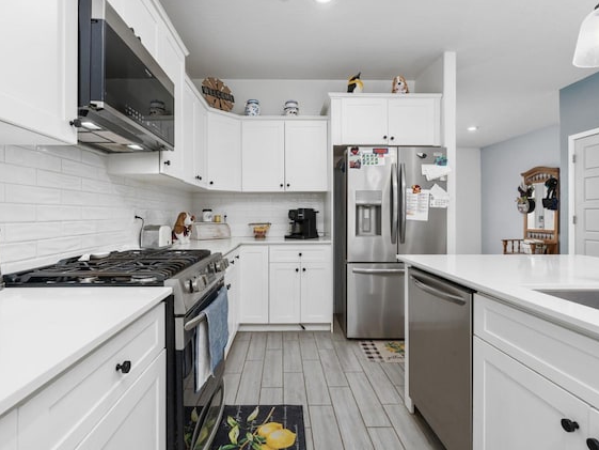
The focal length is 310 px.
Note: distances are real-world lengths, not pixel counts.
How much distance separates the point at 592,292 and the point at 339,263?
2.36 metres

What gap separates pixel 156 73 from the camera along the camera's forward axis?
152 cm

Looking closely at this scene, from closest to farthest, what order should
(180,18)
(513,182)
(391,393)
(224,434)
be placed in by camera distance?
(224,434), (391,393), (180,18), (513,182)

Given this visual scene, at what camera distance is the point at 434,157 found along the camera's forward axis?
2956mm

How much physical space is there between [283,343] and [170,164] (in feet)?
5.92

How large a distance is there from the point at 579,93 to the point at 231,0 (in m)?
4.33

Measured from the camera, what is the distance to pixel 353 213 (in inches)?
115

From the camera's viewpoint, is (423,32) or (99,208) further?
(423,32)

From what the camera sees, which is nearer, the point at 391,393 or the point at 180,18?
the point at 391,393

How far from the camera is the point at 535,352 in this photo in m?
0.95

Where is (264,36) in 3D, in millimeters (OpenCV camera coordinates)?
(-315, -1652, 2728)

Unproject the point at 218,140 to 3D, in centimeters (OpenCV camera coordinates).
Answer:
(-81, -84, 308)

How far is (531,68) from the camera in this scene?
11.8 ft

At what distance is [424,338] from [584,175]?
3876mm

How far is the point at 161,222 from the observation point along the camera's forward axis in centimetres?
259

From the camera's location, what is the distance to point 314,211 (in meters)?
3.33

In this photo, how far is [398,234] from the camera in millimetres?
2923

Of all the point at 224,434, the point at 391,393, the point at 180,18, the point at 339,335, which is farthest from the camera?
the point at 339,335

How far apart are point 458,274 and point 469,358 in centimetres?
33

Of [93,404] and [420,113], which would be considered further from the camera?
[420,113]

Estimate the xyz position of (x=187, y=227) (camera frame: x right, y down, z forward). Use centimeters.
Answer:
(-102, 2, 278)

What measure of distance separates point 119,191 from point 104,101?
102 centimetres

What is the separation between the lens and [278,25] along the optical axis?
2.57 meters
